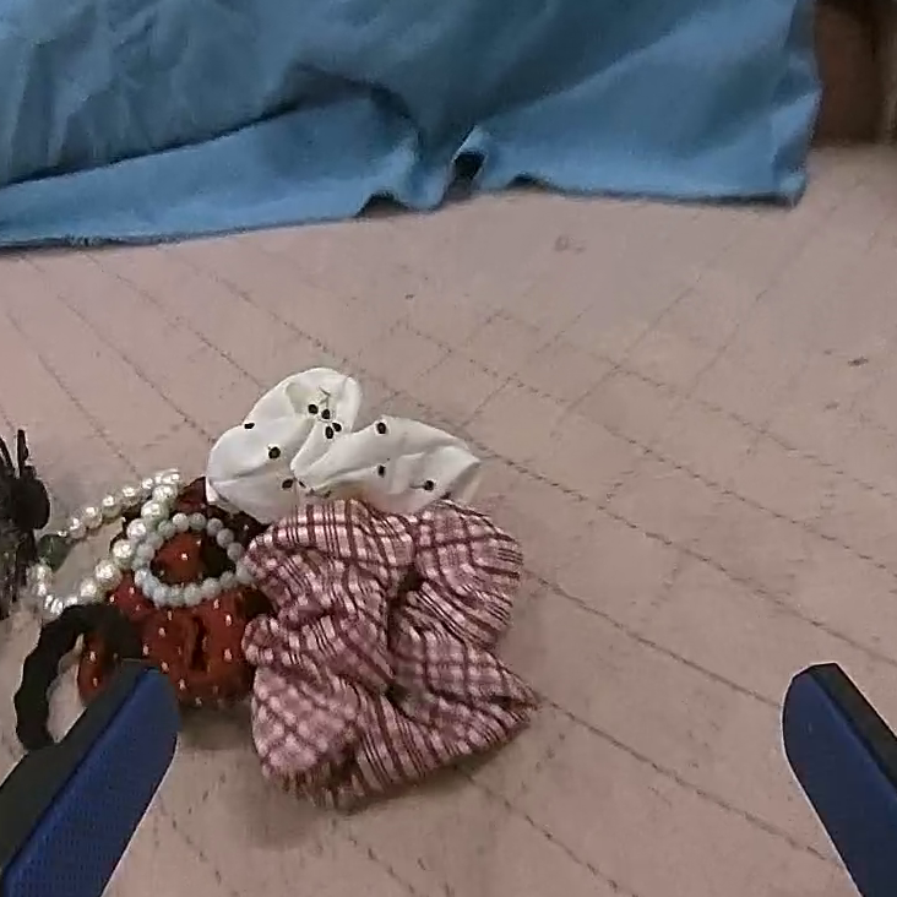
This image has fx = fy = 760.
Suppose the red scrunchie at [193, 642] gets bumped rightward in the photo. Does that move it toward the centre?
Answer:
Yes.
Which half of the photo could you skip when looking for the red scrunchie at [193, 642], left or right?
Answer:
Right.
